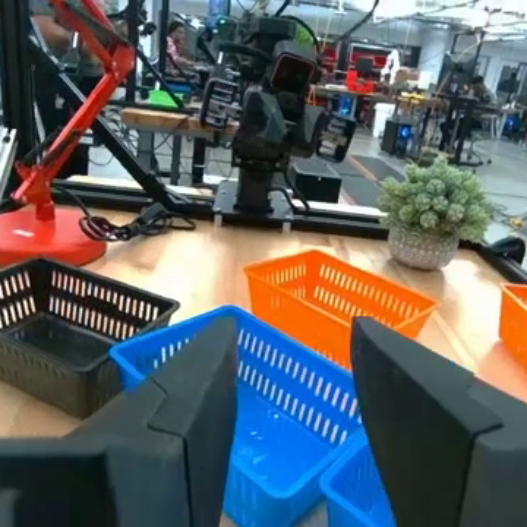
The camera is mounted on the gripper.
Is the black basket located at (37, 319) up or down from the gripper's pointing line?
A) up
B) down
B) down
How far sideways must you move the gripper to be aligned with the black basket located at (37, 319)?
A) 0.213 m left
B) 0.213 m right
A) 0.213 m left
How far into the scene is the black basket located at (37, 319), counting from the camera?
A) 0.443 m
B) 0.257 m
A) 0.443 m
